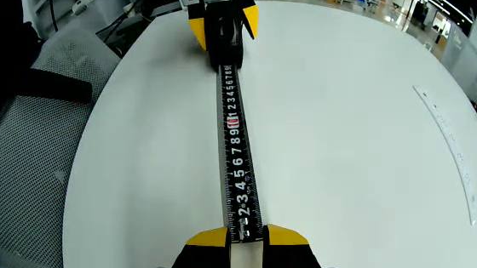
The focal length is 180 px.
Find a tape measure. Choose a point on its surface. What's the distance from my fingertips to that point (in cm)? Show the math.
Where the fingertips would meet: pixel (252, 220), depth ≈ 12.5 cm
Tape measure: pixel (244, 223), depth ≈ 11.6 cm
Forward = object depth - fingertip depth = 11.6 - 12.5 = -0.9 cm
Right of the fingertips ≈ -0.6 cm
Down from the fingertips ≈ -0.3 cm
Straight-line distance = sqrt(forward^2 + right^2 + down^2) = sqrt((-0.9)^2 + (-0.6)^2 + (-0.3)^2) = 1.1 cm
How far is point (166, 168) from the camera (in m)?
0.154
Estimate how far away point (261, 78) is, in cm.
21.5
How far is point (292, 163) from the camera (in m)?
0.155
